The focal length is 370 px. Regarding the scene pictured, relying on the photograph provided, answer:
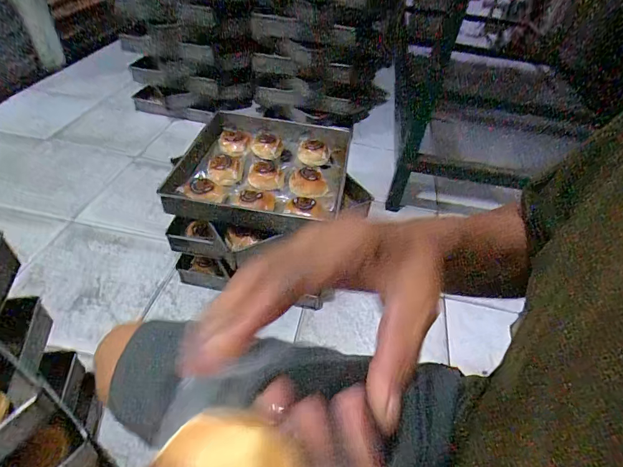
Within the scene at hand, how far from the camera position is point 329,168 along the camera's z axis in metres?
1.019

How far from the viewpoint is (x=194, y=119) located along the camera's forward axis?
213.9cm

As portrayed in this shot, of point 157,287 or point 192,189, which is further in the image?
point 157,287

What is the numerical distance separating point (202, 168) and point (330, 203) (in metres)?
0.343

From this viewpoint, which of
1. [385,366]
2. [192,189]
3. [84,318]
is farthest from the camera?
[84,318]

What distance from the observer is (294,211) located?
86.2cm

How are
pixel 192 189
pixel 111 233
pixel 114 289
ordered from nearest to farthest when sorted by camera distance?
pixel 192 189, pixel 114 289, pixel 111 233

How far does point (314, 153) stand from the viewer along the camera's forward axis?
1.084 metres

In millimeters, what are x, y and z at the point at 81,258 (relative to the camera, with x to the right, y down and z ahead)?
(-738, 79, 1190)

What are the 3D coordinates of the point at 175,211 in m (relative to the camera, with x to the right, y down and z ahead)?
(-0.330, -0.054, 0.903)

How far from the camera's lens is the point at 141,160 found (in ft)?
5.711

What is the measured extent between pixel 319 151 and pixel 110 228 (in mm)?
786

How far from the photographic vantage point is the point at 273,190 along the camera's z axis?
980 mm

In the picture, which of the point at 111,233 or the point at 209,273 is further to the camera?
the point at 111,233

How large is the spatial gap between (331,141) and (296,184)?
22.7cm

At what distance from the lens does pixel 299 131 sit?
45.15 inches

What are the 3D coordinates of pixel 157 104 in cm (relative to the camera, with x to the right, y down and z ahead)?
(-90.8, -76.1, 218.5)

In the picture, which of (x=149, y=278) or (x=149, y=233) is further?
(x=149, y=233)

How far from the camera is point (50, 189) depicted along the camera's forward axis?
156.9cm

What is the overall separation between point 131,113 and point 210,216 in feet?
5.400

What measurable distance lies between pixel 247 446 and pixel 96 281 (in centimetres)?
110.6

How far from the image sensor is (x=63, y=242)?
1218mm

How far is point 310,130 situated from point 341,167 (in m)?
0.161
